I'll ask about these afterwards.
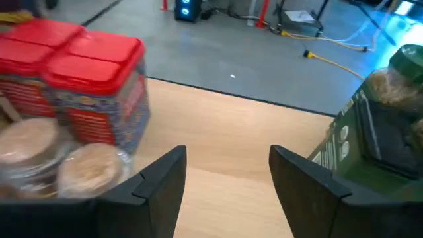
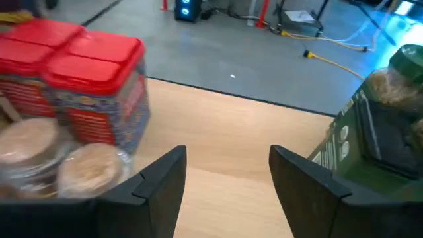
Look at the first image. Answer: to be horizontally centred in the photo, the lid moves left.
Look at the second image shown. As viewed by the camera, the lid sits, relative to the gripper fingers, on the right.
